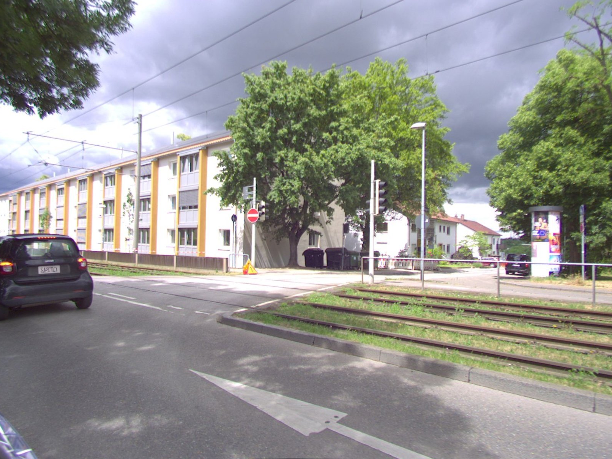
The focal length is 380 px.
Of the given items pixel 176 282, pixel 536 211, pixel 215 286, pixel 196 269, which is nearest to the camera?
pixel 215 286

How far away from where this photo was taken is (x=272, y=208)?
21.3 meters

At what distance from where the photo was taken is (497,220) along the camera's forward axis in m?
27.5

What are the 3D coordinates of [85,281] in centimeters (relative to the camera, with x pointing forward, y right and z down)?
(723, -426, 98)

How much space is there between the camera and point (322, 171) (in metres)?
19.6

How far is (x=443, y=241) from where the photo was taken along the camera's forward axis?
5655 cm

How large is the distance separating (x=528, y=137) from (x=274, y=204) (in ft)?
55.3

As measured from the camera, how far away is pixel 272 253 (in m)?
26.3

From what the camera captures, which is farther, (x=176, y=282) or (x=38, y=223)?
(x=38, y=223)

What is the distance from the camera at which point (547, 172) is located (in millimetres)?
22312

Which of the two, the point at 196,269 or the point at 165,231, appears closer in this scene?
the point at 196,269

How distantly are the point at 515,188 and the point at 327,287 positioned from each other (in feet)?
59.1

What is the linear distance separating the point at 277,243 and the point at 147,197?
13879mm

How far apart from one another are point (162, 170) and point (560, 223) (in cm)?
2781

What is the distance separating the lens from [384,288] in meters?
12.0

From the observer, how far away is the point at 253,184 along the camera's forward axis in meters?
20.3

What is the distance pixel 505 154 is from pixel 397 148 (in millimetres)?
8011

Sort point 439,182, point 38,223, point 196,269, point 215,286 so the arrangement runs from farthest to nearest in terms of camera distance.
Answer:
point 38,223, point 439,182, point 196,269, point 215,286

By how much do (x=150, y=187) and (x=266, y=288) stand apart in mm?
23761

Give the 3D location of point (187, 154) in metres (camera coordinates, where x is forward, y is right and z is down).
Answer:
(27.63, -8.66, -5.30)

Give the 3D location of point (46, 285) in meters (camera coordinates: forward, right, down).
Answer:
(6.70, -4.65, 0.98)

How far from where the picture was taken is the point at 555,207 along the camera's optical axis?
21212 mm

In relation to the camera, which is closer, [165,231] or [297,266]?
[297,266]
